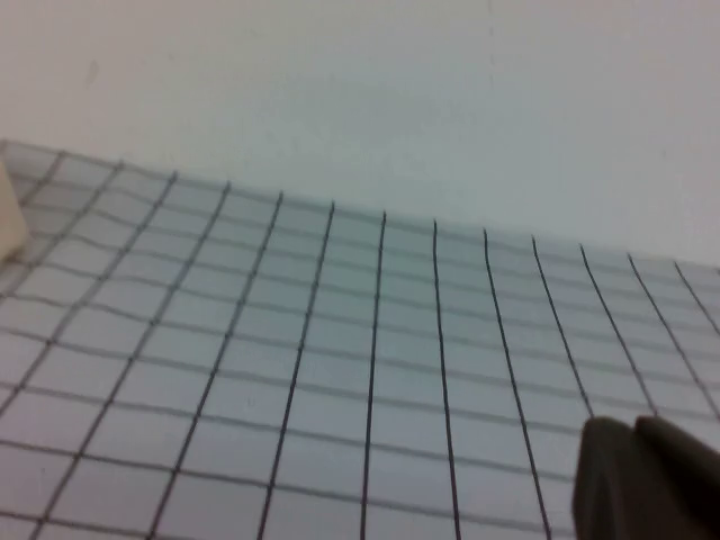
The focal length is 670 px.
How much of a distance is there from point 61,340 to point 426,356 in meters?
0.207

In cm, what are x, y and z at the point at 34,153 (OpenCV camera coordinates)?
(-23.7, -9.3, 51.2)

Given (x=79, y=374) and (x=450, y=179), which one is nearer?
(x=79, y=374)

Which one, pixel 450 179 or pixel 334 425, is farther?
pixel 450 179

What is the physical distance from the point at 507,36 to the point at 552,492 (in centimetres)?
29.7

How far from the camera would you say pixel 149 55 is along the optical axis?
0.484 metres

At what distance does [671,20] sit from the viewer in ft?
1.484

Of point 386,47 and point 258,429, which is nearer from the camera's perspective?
point 258,429

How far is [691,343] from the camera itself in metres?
0.481

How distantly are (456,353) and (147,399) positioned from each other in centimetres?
18.6

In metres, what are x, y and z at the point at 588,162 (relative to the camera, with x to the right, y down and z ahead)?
(0.179, -0.087, 0.512)

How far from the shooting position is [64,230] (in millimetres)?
445

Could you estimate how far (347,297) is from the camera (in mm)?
446

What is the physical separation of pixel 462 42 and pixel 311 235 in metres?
0.172

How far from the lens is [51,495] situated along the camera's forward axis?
0.285 m

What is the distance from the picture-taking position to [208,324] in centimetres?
39.7

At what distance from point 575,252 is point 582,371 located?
15.8 centimetres

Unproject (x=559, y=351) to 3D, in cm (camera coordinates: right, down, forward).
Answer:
(13.7, 4.8, 44.4)

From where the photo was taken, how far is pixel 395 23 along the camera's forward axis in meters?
0.462

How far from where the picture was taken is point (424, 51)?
47.1 centimetres

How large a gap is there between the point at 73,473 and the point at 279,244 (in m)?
0.227
